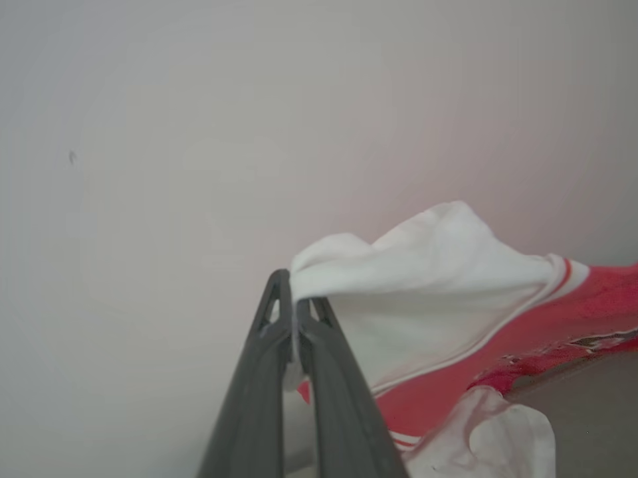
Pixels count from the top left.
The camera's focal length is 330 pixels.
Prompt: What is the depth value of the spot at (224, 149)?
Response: Around 29.5 cm

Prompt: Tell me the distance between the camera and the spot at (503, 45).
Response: Around 33.6 cm

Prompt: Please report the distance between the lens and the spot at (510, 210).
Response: Around 33.1 cm

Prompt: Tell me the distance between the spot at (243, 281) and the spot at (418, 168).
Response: Around 21.3 cm

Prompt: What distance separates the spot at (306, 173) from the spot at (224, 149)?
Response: Around 8.1 cm

